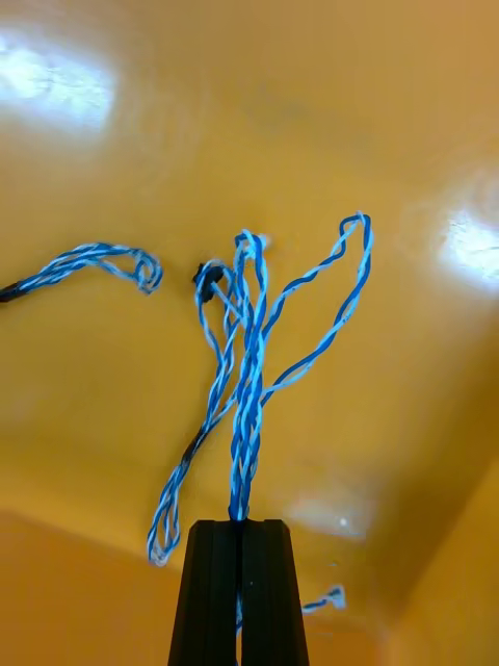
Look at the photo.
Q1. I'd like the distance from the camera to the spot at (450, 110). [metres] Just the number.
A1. 0.141

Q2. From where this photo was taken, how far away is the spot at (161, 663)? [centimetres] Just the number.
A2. 16.1

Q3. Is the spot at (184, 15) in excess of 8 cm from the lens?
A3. Yes

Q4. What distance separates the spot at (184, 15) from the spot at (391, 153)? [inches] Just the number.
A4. 3.4

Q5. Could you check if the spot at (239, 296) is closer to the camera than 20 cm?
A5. Yes

